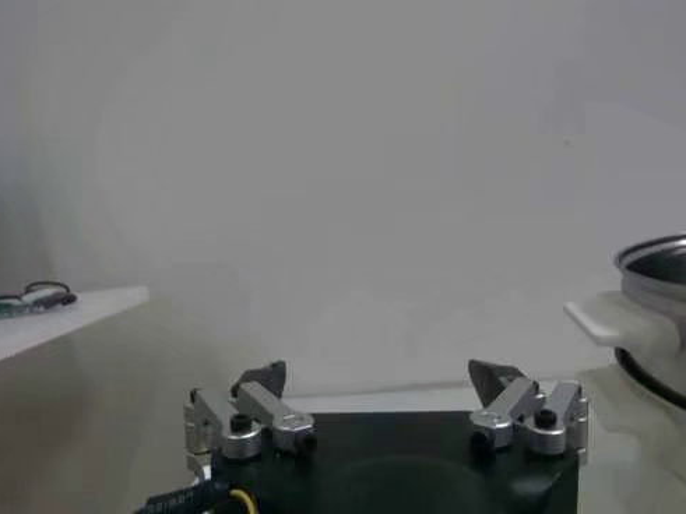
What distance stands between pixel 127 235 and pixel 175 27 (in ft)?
1.030

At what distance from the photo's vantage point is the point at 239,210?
26.84 inches

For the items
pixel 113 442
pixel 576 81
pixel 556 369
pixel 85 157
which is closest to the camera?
pixel 576 81

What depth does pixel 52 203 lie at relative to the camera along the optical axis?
733 mm

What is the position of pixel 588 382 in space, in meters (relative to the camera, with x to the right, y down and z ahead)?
(0.186, 0.095, 0.340)

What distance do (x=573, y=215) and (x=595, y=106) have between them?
141 mm

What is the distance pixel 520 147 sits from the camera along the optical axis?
60.2cm

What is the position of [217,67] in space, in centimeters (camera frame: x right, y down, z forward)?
(-17.8, -26.8, 65.7)

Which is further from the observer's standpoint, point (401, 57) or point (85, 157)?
point (85, 157)

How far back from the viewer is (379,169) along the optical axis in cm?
63.9

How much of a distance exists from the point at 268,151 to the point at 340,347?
0.996 feet

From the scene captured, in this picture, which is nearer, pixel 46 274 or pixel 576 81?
pixel 576 81

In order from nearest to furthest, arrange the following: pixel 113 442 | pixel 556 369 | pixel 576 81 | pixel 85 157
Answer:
pixel 576 81 → pixel 556 369 → pixel 85 157 → pixel 113 442

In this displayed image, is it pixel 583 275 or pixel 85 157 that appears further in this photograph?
pixel 85 157

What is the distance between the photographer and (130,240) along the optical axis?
0.719m

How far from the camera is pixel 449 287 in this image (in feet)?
2.118

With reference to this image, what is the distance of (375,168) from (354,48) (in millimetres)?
163

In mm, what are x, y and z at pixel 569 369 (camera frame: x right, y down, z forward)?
(319, 158, 633)

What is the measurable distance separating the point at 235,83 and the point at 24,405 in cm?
65.4

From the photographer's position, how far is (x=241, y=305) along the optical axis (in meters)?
0.703

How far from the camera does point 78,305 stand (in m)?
0.556

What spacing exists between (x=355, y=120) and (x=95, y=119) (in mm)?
397

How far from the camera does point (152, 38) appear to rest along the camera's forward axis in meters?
0.667
